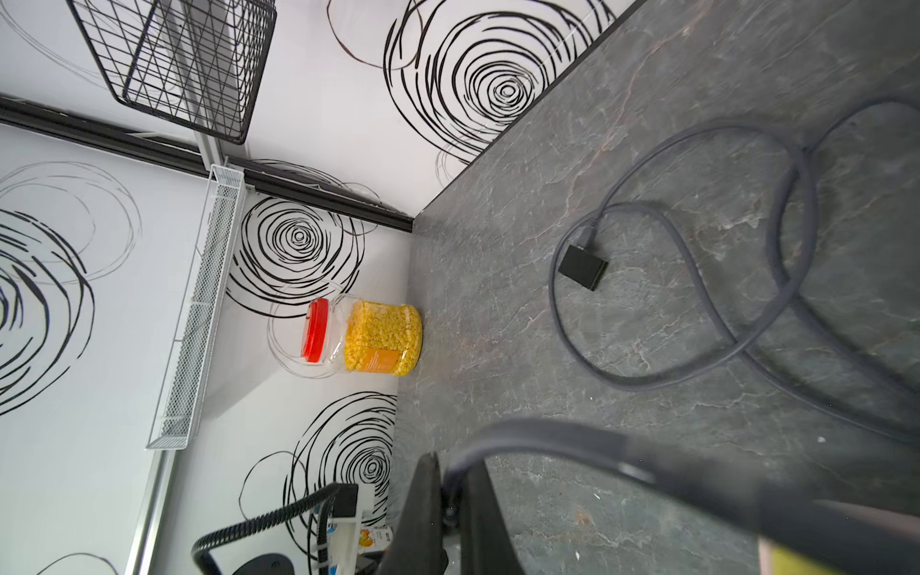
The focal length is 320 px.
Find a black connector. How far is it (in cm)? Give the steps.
Location: (582, 266)
Edge pixels: (563, 256), (601, 277)
Span in the image = sqrt((601 - 563)**2 + (277 - 256)**2) = 43 px
Physical span ~ 4.2 cm
Distance from the camera = focal length * physical span / span in the image = 320 * 4.2 / 43 = 31.3 cm
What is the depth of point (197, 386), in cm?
52.9
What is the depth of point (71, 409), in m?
0.51
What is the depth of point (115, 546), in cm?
50.7
